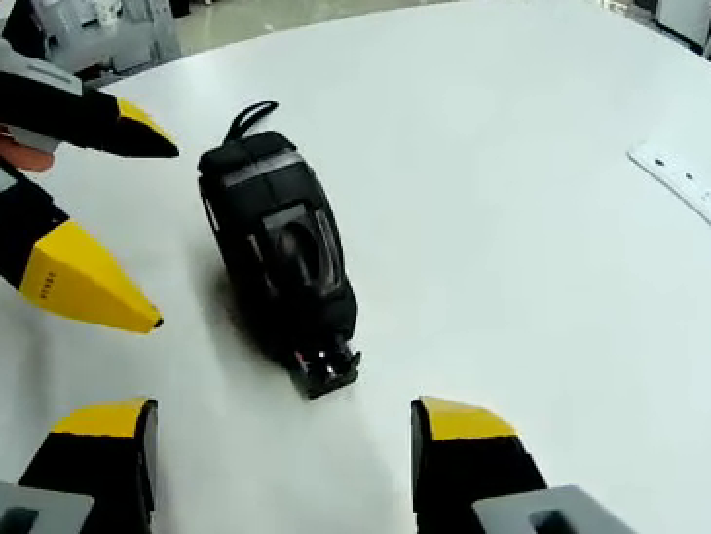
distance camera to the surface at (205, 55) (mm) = 468
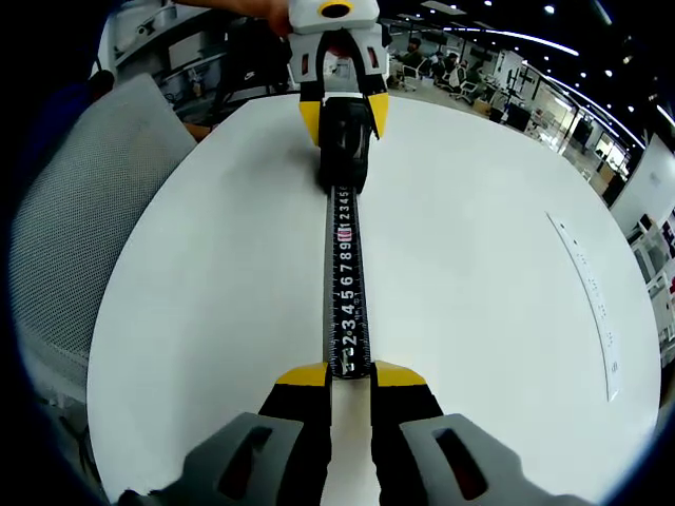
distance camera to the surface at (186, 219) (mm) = 190
